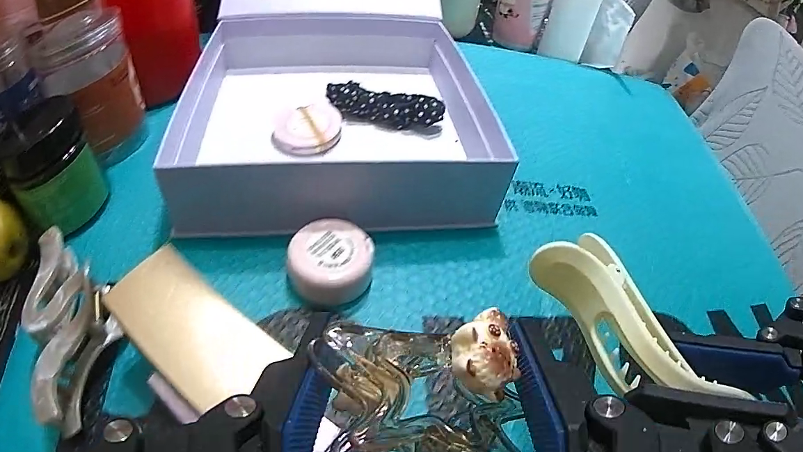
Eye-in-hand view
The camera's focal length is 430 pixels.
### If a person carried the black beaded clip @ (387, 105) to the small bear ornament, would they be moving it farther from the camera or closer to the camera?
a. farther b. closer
b. closer

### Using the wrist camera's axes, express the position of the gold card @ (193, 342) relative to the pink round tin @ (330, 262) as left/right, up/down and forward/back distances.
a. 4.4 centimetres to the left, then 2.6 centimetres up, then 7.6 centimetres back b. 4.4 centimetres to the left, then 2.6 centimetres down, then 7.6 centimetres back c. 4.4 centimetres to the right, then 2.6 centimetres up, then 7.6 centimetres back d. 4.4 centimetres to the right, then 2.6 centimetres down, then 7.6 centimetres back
b. 4.4 centimetres to the left, then 2.6 centimetres down, then 7.6 centimetres back

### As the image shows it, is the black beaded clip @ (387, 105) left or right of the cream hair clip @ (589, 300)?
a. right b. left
b. left

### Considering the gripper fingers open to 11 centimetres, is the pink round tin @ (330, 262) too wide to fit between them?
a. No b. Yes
a. No

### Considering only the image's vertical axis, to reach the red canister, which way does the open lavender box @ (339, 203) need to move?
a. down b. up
b. up

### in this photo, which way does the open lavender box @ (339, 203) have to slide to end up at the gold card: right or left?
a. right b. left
b. left

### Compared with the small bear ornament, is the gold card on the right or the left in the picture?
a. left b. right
a. left

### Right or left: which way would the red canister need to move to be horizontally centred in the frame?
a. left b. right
b. right

